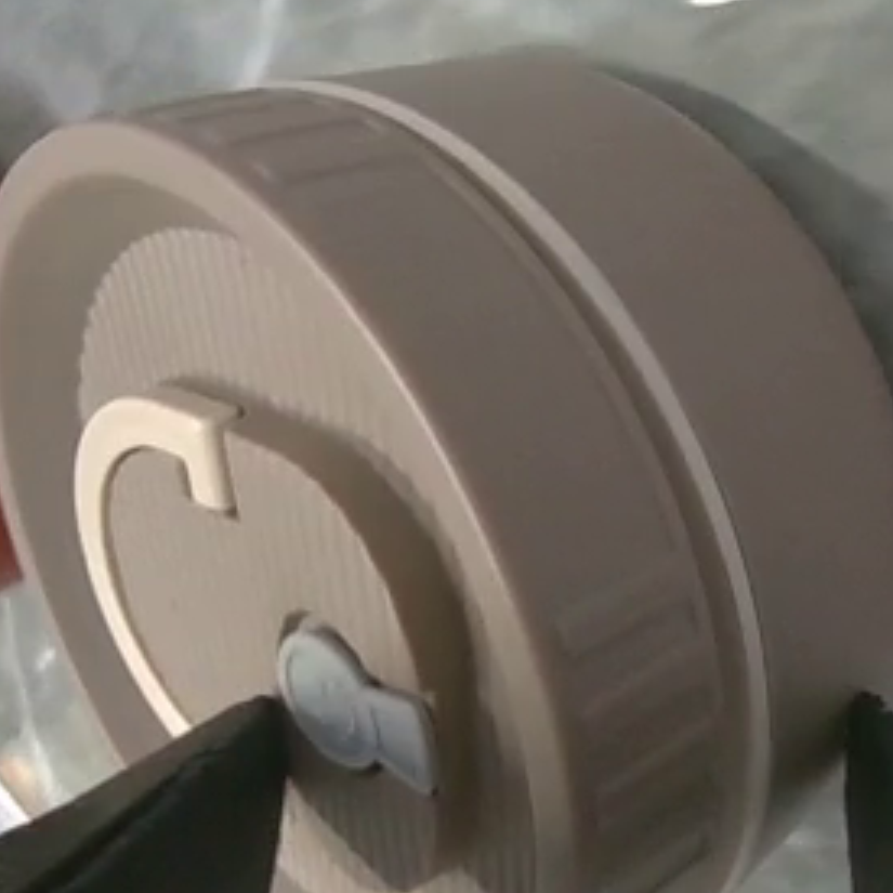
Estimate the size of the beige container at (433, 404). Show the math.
Physical span ~ 9.6 cm
Edge pixels: (193, 100), (731, 885)
Span in the image = sqrt((731 - 193)**2 + (885 - 100)**2) = 952 px
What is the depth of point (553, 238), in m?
0.120
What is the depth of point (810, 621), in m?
0.128
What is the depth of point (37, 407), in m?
0.162
